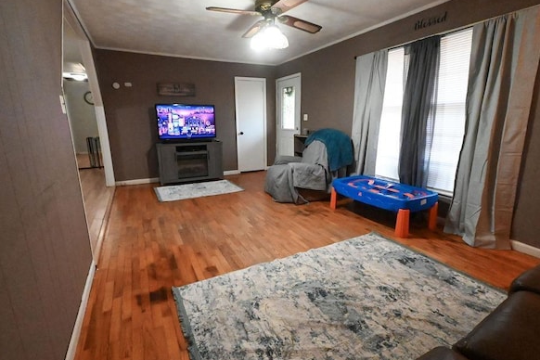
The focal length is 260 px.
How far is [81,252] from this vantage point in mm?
1939

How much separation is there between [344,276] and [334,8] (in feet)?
9.53

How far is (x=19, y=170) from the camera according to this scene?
114 cm

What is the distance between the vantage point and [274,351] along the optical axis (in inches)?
56.2

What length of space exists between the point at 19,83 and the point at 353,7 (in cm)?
316

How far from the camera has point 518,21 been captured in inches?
90.4

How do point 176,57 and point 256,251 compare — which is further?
point 176,57

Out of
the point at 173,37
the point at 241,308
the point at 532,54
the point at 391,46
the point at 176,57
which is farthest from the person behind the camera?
the point at 176,57

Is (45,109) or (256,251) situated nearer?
(45,109)

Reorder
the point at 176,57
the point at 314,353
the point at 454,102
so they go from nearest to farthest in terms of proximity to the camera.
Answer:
the point at 314,353
the point at 454,102
the point at 176,57

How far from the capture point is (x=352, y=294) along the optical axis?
1878 mm

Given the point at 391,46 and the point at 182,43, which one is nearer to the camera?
the point at 391,46

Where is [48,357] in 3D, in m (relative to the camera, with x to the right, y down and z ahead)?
(-0.95, 0.76, 1.14)

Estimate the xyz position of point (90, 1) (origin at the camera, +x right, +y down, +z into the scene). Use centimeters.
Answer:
(-187, -186, 283)

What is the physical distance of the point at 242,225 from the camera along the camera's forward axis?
3.20 m

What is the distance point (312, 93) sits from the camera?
503 cm

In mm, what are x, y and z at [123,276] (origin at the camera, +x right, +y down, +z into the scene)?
(-1206, 795, 2189)

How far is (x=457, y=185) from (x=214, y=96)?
468 centimetres

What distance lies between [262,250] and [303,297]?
2.57ft

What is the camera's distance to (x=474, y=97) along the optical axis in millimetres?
2597

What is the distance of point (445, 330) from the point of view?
153 centimetres

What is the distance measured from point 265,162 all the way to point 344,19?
3.67m

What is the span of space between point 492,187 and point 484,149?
38 centimetres
